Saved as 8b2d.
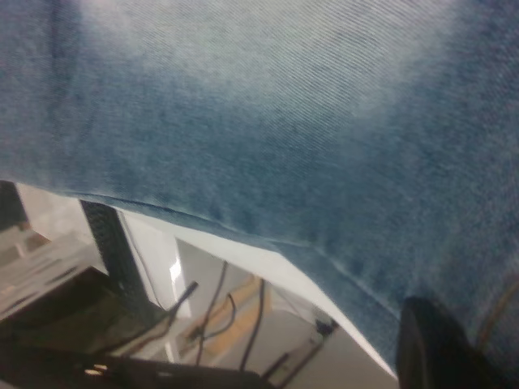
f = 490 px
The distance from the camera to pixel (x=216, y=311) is 1.27 metres.
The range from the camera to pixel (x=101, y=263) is 1.36 metres.
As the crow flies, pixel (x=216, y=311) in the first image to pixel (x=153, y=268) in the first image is 0.22 metres.
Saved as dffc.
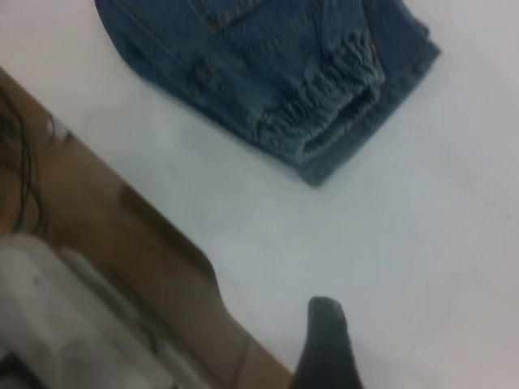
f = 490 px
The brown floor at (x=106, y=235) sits 1.27 metres from the camera.
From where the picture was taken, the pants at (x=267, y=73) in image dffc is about 0.43 metres away.
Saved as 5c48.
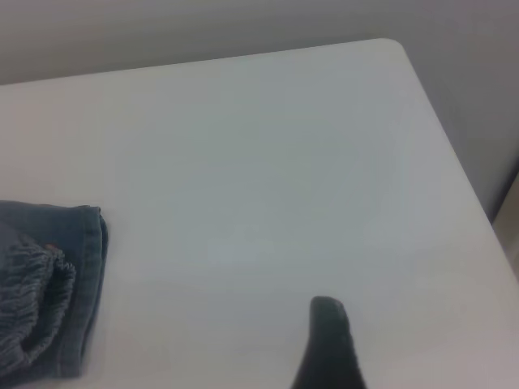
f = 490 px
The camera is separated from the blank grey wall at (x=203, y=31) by 0.74 metres.
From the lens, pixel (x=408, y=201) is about 0.52 metres away.
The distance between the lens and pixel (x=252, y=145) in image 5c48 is 0.59 metres.
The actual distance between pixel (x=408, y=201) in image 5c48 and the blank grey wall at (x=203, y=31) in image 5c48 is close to 0.41 metres.
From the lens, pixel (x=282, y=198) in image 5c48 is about 0.54 metres away.
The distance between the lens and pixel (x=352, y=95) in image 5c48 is 0.64 metres.
